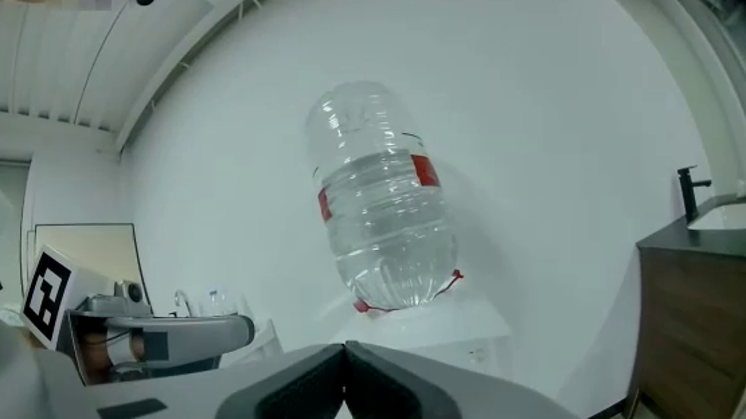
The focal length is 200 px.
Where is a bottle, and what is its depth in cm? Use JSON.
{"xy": [393, 245], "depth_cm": 30.1}
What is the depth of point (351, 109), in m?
0.32
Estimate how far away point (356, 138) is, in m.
0.32
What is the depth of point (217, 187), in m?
0.86
